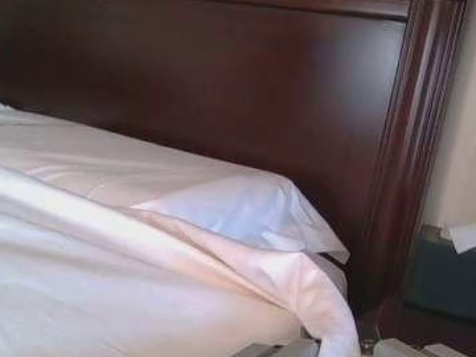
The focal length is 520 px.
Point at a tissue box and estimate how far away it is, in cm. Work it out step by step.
Pixel: (471, 286)
Opposite edges: (453, 316), (471, 250)
Span in pixels = sqrt((471 - 453)**2 + (316 - 250)**2) = 68 px
Physical span ~ 8.1 cm
Depth = focal length * physical span / span in pixels = 520 * 8.1 / 68 = 61.9 cm
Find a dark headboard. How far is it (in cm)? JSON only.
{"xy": [274, 32], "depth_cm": 94.1}
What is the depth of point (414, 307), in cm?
60.7
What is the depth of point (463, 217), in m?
0.870
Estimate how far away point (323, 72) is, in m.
0.907
